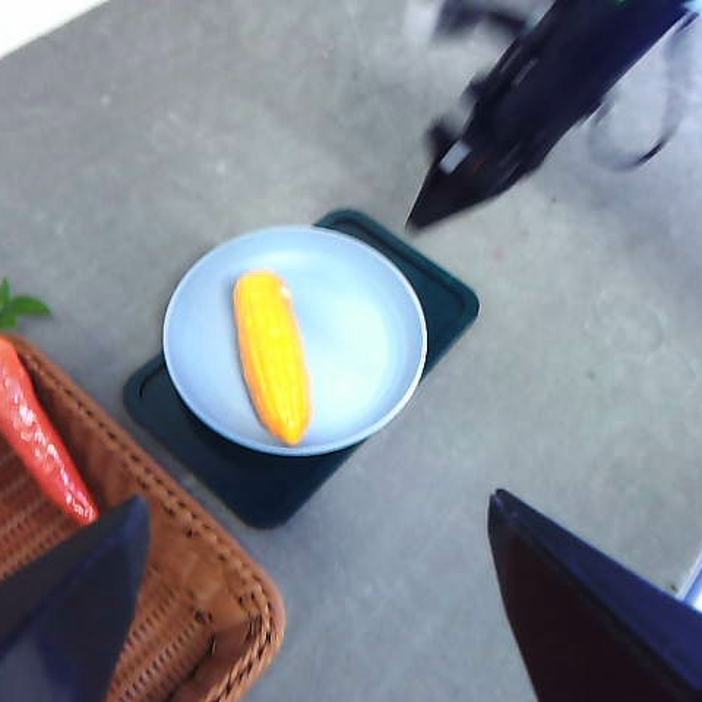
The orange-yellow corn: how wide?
1.9 inches.
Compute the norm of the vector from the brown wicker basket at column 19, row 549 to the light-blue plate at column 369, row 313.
12.2 inches.
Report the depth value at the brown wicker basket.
17.3 inches.
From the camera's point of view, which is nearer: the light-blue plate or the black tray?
The black tray.
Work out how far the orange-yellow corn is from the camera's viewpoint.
19.3 inches.
